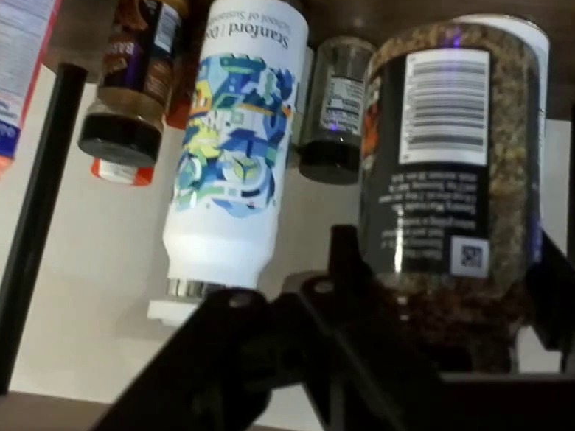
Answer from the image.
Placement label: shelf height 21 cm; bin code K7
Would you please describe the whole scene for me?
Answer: Several containers appear against a pale surface, including a white bottle with a colourful blue, green and yellow design and Stanford lettering. There are also smaller spice containers with black lids and a large jar of brown, grainy contents with a barcode on its black label. A dark gripper reaches in from the bottom of the view, and some of the printed text appears upside down.
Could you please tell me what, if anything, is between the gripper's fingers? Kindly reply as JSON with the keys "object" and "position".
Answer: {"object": "large clear jar of brown, grainy contents with a black label and a barcode", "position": "between the gripper's fingers"}
Determine whether the point at (211, 50) is positioned at a distance of less than 7 inches from the camera. (Y/N)
Answer: N
From the camera's point of view, is the black label located at (441, 135) or the point at (228, 232) farther away? Tell me briefly.
Answer: The point at (228, 232), I'd say.
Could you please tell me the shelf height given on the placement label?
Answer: 21 cm
Give the 3D distance separating the black label located at (441, 135) and the point at (21, 284). Give it in inches. Tell me briefly.
Answer: Around 19.7 inches, point to point.
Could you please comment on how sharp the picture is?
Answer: The picture is rather soft and slightly blurry, so much of the small print is hard to read.
